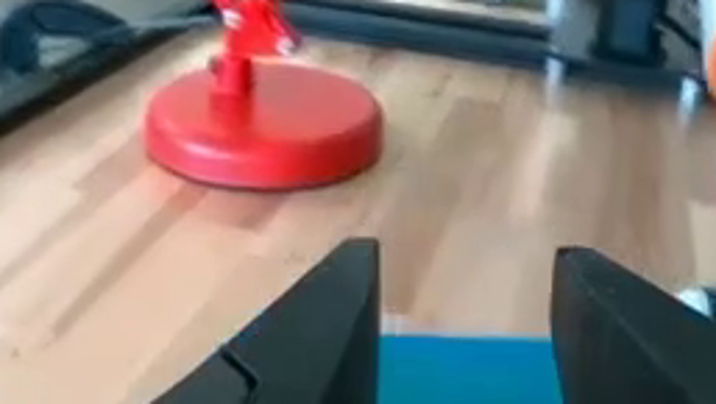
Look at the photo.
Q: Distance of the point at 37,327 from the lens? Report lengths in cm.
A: 39.6 cm
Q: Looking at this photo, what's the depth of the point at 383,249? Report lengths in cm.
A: 45.8 cm
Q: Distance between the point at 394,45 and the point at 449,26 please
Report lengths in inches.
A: 2.0 in
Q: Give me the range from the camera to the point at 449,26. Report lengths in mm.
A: 763 mm
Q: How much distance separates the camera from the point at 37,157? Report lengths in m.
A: 0.538 m
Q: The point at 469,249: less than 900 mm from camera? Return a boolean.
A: true
